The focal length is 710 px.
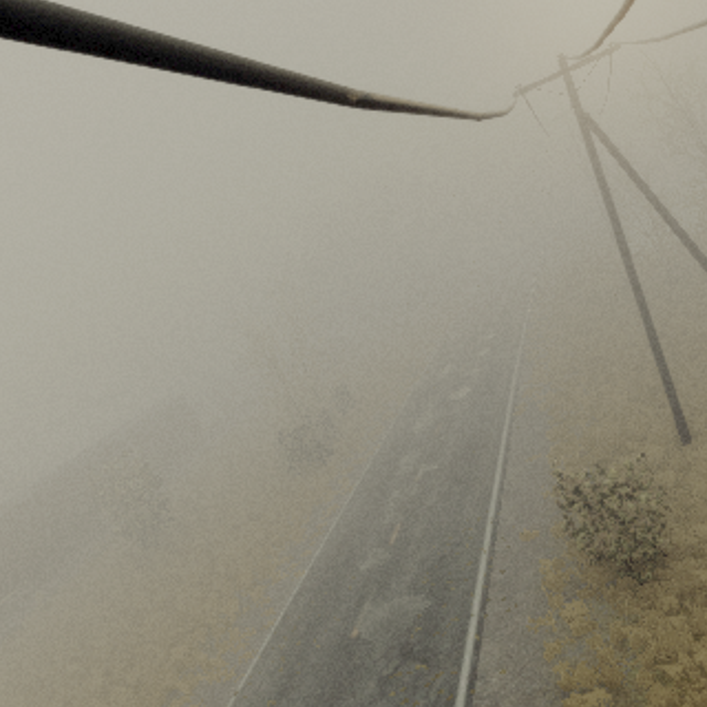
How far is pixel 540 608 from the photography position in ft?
58.3

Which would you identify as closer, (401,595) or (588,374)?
(401,595)

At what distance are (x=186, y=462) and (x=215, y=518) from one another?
1826 cm

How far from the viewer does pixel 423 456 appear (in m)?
31.9

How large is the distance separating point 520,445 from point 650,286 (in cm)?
1860

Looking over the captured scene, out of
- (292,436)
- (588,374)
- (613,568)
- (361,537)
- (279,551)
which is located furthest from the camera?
(292,436)

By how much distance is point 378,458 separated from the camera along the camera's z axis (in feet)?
114

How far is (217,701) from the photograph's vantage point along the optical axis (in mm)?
20381

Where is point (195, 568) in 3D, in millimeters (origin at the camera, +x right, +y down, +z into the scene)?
(-7129, 9749, 31297)

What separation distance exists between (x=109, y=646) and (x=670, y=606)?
20.8m

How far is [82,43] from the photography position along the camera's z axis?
1009 mm

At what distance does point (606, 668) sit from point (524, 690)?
79.9 inches

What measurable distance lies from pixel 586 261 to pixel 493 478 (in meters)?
33.6

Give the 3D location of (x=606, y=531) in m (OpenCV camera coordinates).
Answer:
(6.08, 4.34, 17.22)

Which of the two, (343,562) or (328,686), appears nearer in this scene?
(328,686)

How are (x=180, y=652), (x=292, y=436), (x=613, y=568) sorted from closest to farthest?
(x=613, y=568) < (x=180, y=652) < (x=292, y=436)

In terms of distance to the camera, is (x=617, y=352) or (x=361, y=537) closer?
(x=361, y=537)

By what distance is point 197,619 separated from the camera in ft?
85.2

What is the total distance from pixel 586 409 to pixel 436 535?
923cm
